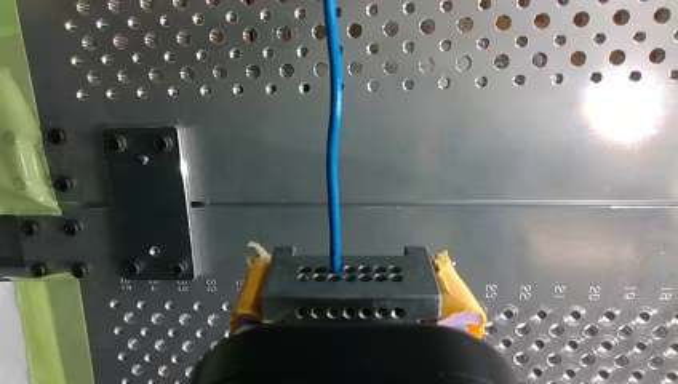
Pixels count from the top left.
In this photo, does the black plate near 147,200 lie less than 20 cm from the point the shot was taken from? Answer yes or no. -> No
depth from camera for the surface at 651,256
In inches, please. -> ~11 in
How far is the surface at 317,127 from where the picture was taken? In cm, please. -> ~29 cm
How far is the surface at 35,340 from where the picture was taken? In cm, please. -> ~35 cm
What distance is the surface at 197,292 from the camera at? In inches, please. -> ~13 in
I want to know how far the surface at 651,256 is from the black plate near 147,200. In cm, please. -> ~31 cm
